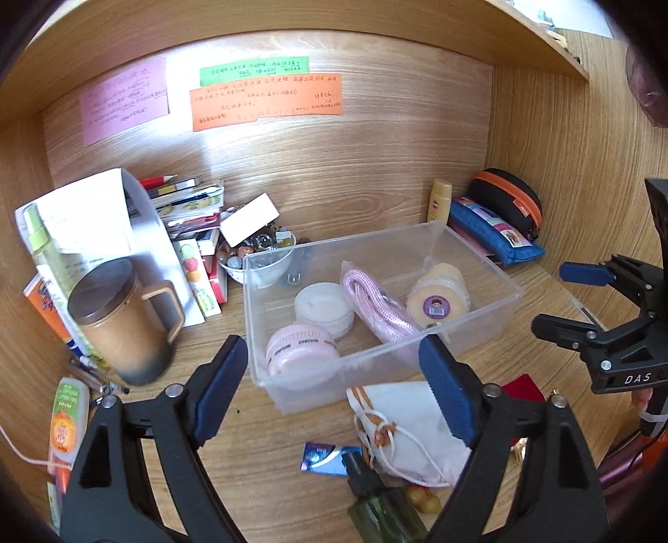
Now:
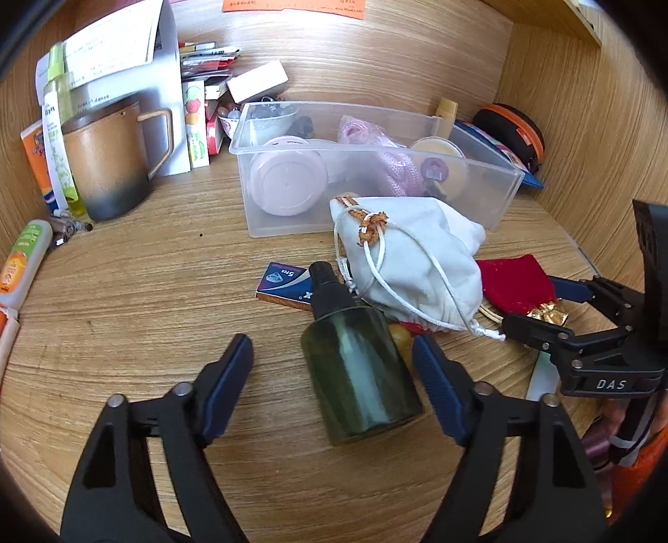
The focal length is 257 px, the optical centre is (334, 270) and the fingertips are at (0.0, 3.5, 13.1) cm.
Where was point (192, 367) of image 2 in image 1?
[266, 523]
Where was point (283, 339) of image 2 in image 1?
[328, 498]
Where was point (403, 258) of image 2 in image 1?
[408, 454]
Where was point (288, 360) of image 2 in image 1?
[334, 511]
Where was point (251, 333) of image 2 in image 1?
[304, 497]
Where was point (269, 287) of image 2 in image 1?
[310, 465]
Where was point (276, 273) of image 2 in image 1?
[313, 452]
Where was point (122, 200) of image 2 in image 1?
[151, 371]
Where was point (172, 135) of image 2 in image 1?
[179, 303]
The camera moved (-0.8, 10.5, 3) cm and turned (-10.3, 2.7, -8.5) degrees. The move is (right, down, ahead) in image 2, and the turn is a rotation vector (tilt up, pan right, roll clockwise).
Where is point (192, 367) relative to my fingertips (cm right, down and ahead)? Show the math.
Match in image 1: (266, 523)
Lens distortion: too large to triangulate
Estimated depth ≈ 11.3 cm
Right of the camera ≈ -7.4 cm
Down from the camera ≈ 5.1 cm
Offset = (right, down, depth) - fingertips = (-7.4, 5.1, 11.3) - (0.0, 3.5, 13.1) = (-7.4, 1.6, -1.8) cm
Is that point where the fingertips would close? no
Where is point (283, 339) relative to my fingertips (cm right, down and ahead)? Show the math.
Match in image 1: (328, 498)
Lens distortion: too large to triangulate
Estimated depth ≈ 13.4 cm
Right of the camera ≈ -2.7 cm
Down from the camera ≈ 3.8 cm
Offset = (right, down, depth) - fingertips = (-2.7, 3.8, 13.4) - (0.0, 3.5, 13.1) = (-2.7, 0.3, 0.3) cm
Is that point where the fingertips would close? maybe
